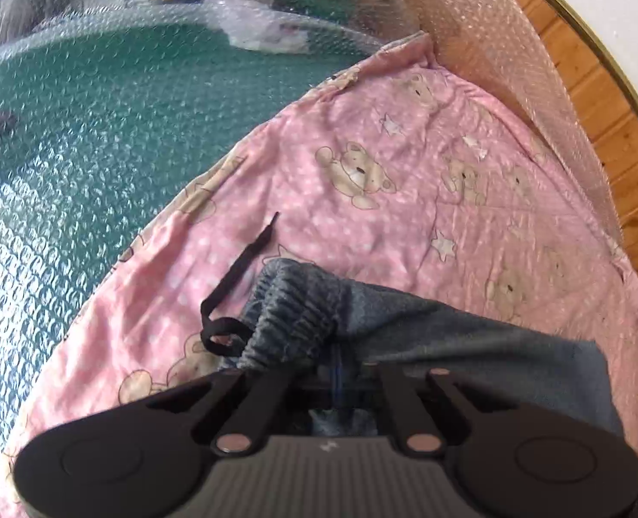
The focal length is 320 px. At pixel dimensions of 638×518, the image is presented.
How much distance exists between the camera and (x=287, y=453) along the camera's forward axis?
55 mm

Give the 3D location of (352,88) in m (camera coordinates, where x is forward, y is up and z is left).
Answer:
(0.275, 0.164, -0.030)

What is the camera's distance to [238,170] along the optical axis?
0.187 metres

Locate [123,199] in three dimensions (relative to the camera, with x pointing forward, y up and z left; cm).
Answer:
(15.9, 3.6, 11.4)

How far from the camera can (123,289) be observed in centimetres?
12.9

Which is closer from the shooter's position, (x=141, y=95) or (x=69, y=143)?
(x=69, y=143)

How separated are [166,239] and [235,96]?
14.2cm

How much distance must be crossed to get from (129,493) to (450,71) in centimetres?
50.0

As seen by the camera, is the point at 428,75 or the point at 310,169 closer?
the point at 310,169

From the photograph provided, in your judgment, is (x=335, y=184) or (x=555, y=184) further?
(x=555, y=184)

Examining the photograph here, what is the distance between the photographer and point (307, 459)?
0.053 m

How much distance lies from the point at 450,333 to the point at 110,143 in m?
0.246

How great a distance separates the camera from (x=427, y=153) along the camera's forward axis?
0.920ft

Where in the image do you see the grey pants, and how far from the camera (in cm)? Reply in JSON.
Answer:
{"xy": [435, 326], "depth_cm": 17.1}

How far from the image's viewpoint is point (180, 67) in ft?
0.702

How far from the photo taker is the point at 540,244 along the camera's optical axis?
31.1cm

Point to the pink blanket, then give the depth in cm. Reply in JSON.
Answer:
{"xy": [370, 175], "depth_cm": 23.5}

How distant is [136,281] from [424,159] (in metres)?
0.252

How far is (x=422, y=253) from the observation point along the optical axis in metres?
0.224
